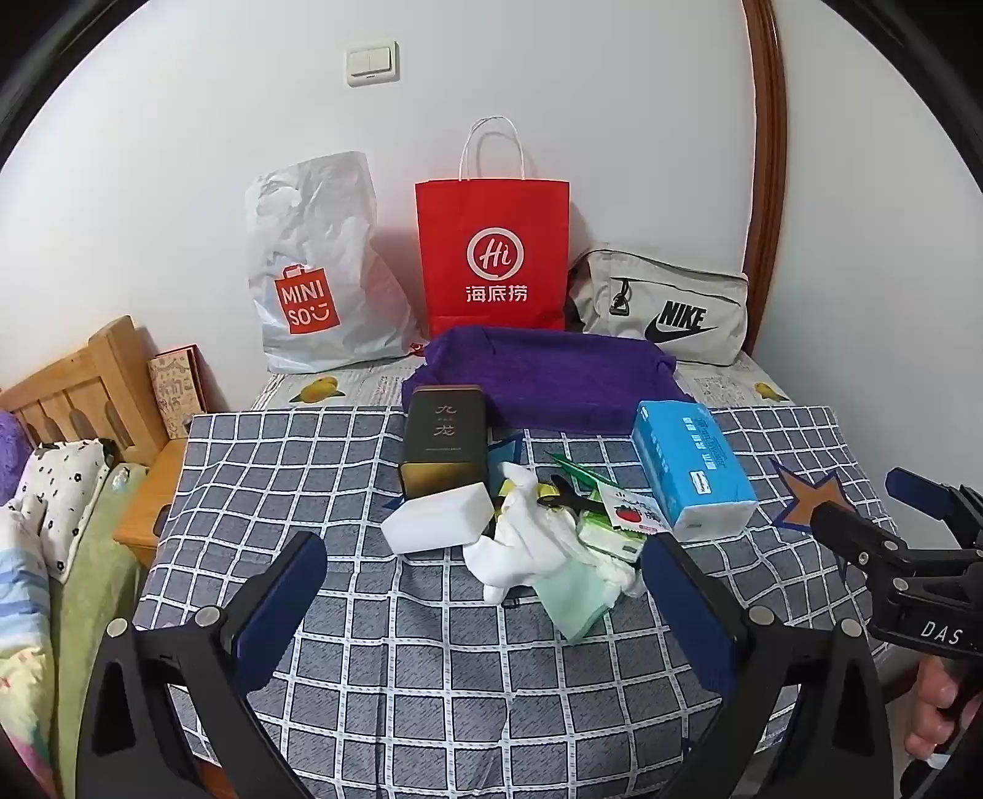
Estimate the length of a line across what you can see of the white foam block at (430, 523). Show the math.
True span ≈ 9.2 cm
Edges: (383, 535), (492, 508)
Span in pixels = √((492 − 383)² + (535 − 508)²) = 112 px
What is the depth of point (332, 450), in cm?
41.0
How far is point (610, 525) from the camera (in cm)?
27.2
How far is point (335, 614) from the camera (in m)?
0.260
